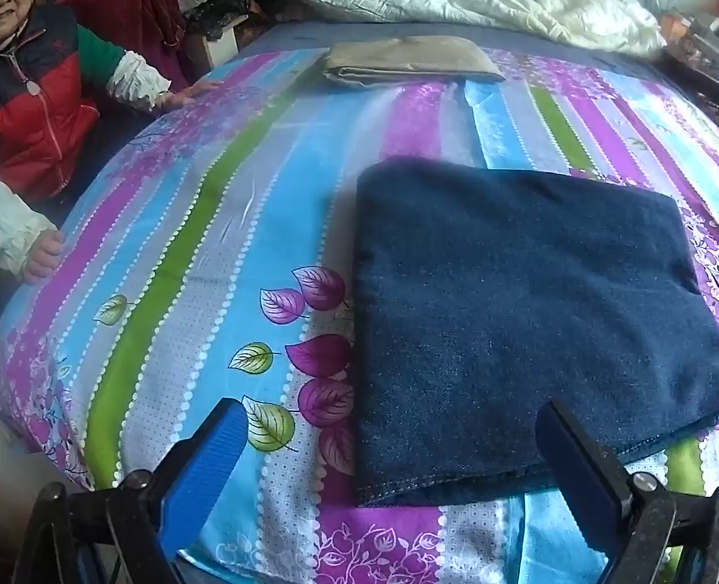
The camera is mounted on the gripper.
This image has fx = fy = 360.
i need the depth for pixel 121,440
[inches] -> The camera is 7.9 in from pixel 121,440.
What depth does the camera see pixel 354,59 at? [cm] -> Depth: 46.4 cm.
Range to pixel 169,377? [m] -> Around 0.226 m.
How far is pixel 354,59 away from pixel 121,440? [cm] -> Close to 56.0 cm.
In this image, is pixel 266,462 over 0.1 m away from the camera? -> Yes
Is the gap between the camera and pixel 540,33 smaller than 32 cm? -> No
